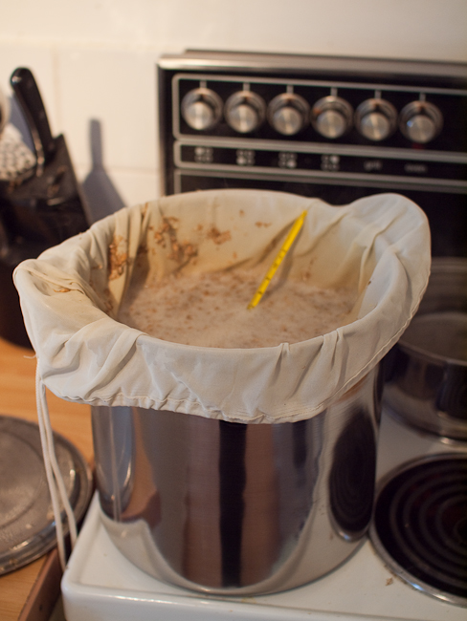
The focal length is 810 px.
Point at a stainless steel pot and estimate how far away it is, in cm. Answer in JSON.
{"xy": [238, 492], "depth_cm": 85.6}
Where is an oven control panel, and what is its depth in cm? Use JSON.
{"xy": [316, 111], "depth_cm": 120.1}
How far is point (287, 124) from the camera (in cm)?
120.4
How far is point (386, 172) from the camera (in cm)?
124.2
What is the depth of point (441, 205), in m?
1.259
